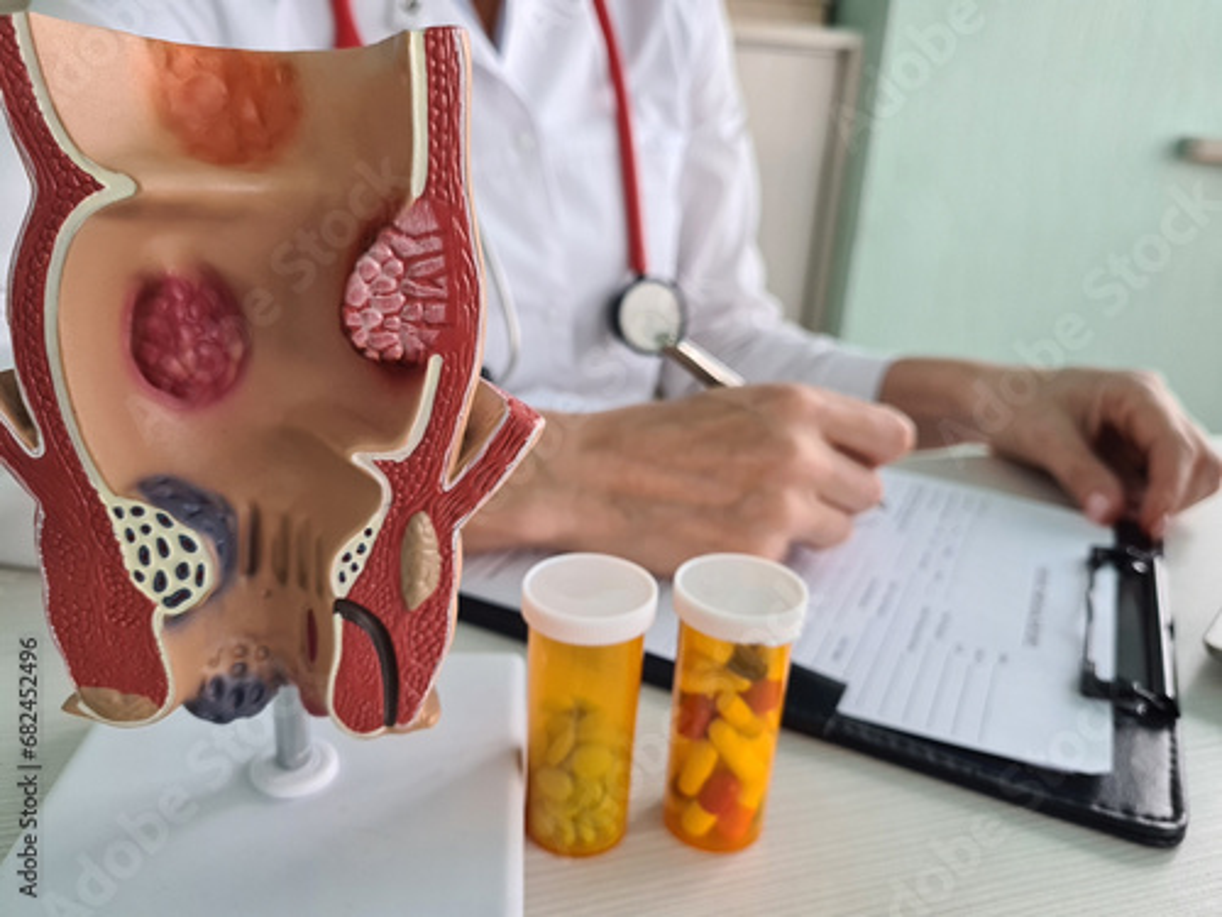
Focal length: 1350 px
[request] Which one is more in the foreground, the orange pill bottle near (x=582, y=698) or the black clipboard clip?
[reply] the orange pill bottle
[request] I need the depth offset of the paper form near (x=942, y=622) relative to the white bottle cap near (x=590, y=600), please.
[reply] ~0.098 metres
[request] Along the viewing direction, how far away is the clipboard?
[reply] ~0.413 metres
[request] Is point (x=350, y=536) nearer the camera than point (x=1027, y=705) is? Return a boolean.
[reply] true
[request] Range to point (x=905, y=707)?
[reply] ~0.439 metres
[request] distance from camera to point (x=514, y=766)?
[reply] ~0.397 metres
[request] How distant is the paper form near (x=942, y=622) from point (x=1027, y=705)?
[reply] ~0.054 metres
[request] how far apart the clipboard near (x=1003, y=778) and the black clipboard clip near (x=1135, y=629)
[reply] ~0.116 metres
